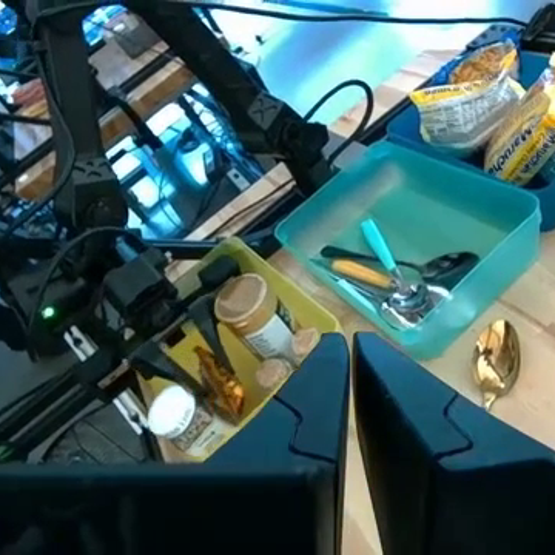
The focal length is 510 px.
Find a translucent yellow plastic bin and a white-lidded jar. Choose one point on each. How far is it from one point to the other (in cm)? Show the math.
Translucent yellow plastic bin: at (310, 316), depth ≈ 52.1 cm
White-lidded jar: at (184, 423), depth ≈ 43.0 cm
Difference in the image plane ≈ 13.7 cm
Depth difference = 52.1 - 43.0 = 9.1 cm
Total distance = √(difference in the image plane² + depth difference²) = √(13.7² + 9.1²) = 16.4 cm
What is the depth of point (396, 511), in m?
0.08
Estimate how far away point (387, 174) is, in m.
0.66
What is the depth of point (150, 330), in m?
0.48
